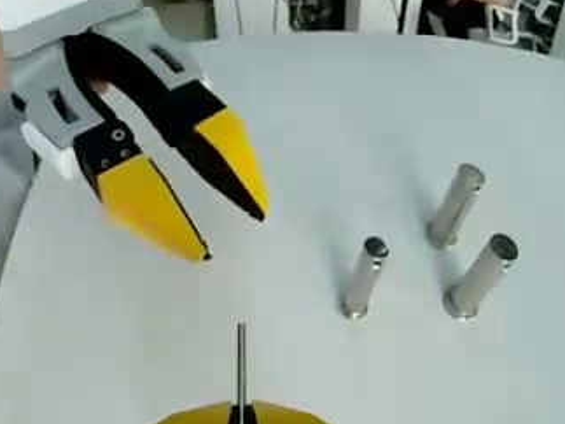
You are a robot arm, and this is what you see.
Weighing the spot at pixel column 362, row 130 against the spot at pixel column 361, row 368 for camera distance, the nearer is the spot at pixel column 361, row 368.
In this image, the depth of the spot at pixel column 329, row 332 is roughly 8.4 inches.
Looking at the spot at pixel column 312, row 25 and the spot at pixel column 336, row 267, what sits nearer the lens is the spot at pixel column 336, row 267.
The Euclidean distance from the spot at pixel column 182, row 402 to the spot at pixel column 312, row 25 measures 103.1 inches.
